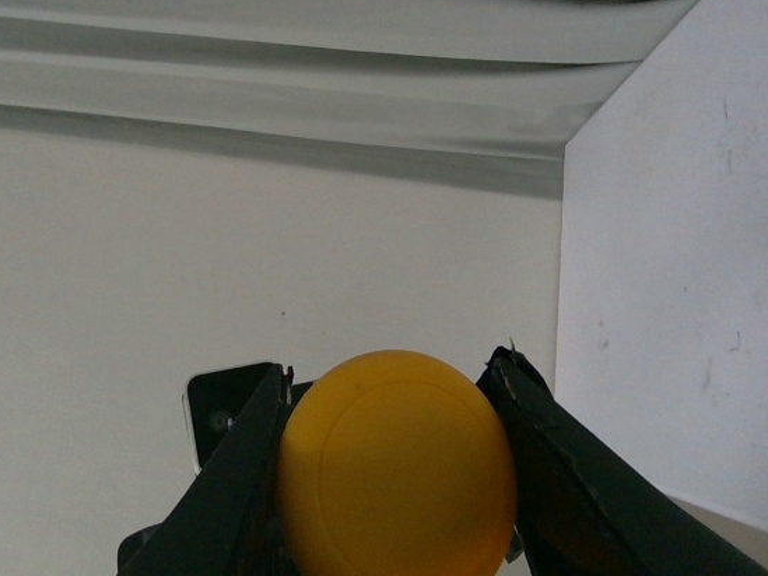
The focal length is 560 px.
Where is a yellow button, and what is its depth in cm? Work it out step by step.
Location: (396, 481)
Endpoints: (279, 463), (511, 463)
Apparent span = 511 - 279 = 232 px
True span: about 3.4 cm
Depth = focal length * true span / apparent span = 560 * 3.4 / 232 = 8.2 cm
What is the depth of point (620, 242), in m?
0.681
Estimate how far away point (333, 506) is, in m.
0.076
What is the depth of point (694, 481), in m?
0.488
